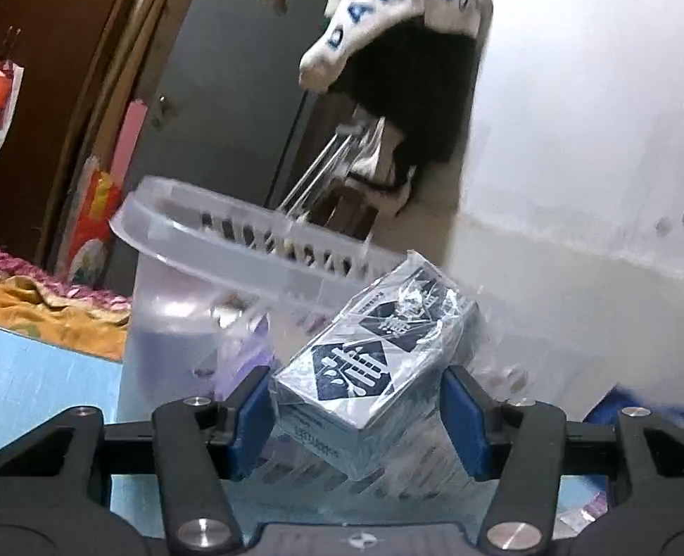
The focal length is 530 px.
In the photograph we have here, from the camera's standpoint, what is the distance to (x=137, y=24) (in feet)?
7.36

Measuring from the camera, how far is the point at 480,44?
1373mm

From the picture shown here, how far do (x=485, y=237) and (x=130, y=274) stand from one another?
6.166 ft

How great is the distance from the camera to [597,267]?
89.6 cm

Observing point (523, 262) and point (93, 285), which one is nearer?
point (523, 262)

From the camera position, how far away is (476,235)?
1.24m

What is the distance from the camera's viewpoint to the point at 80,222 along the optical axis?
2.20m

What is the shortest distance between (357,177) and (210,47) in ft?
4.61

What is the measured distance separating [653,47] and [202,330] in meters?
1.05

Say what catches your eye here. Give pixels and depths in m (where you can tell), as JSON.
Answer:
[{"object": "dark blue-and-white shrink-wrapped box", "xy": [376, 358], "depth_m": 0.144}, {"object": "clear slotted plastic basket", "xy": [245, 245]}]

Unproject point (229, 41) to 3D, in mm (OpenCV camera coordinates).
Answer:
(-570, -1177, 2399)

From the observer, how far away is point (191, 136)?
8.133ft

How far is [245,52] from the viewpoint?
2451mm

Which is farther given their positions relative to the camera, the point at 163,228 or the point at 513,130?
the point at 513,130

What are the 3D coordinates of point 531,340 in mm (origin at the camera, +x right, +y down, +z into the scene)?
(97, 33, 256)

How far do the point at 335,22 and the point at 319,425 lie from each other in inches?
48.19

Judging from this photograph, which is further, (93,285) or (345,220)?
(93,285)

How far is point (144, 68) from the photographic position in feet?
7.90
